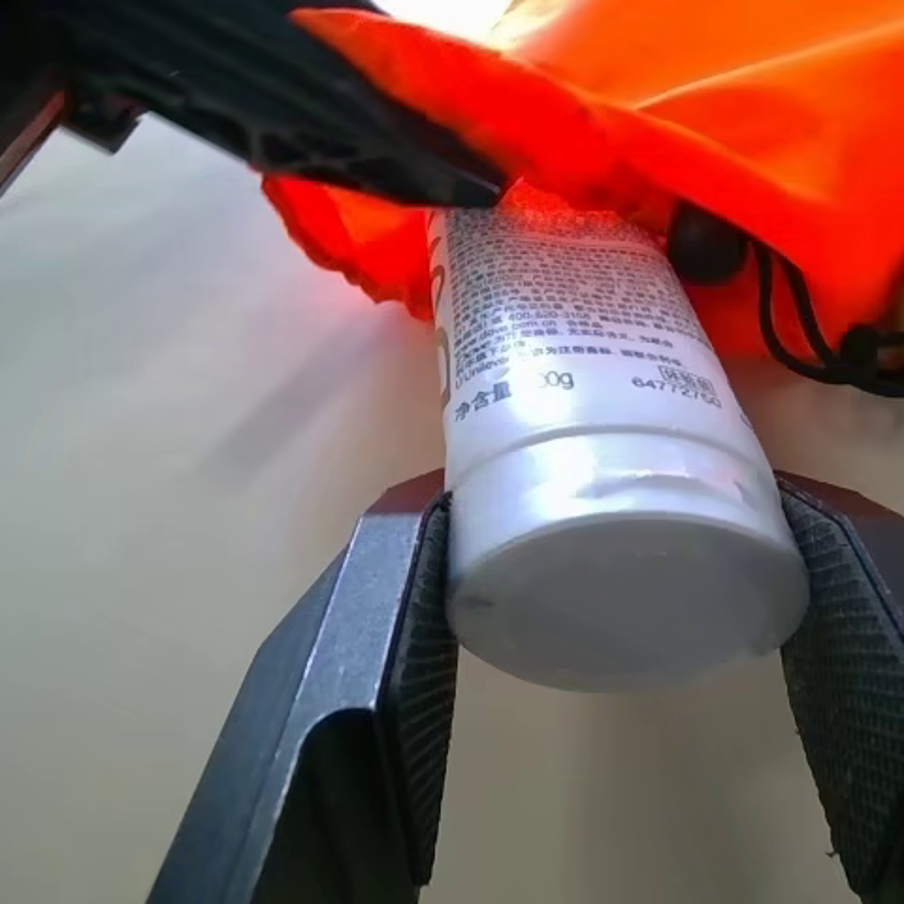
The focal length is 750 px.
Which side, right or left, should the arm veer to avoid clipping the orange fabric at pixel (x=840, y=127)?
Answer:
left
Suppose the image is cut down the middle and the two halves trade places. Would the white tube then sit in the right-hand half?
Answer:
no
To centre the white tube in the photo, should the white tube be slid right or left, as seen from the camera?
Answer:
left
